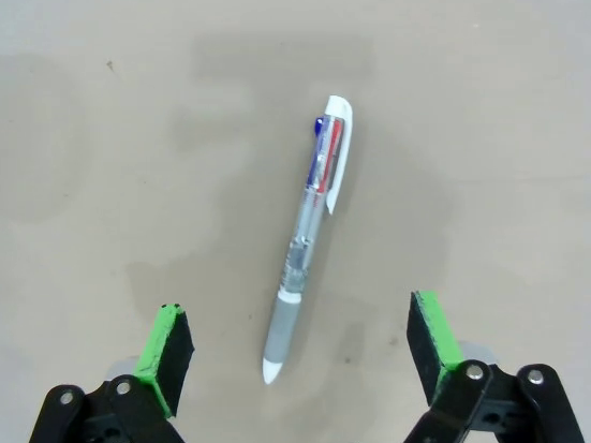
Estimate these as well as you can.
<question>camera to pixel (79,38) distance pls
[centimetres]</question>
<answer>14.0 centimetres</answer>
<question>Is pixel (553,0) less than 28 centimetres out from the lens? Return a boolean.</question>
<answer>true</answer>
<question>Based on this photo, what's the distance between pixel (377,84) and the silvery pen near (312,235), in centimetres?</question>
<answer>7.2 centimetres</answer>
